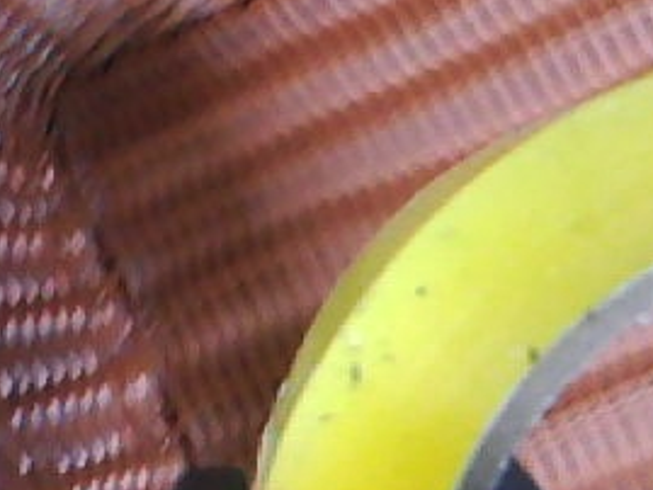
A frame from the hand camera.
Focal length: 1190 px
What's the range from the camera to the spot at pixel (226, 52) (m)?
0.320

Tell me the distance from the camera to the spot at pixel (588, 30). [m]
0.300

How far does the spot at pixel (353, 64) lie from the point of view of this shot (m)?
0.312

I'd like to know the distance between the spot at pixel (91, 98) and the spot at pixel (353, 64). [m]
0.072

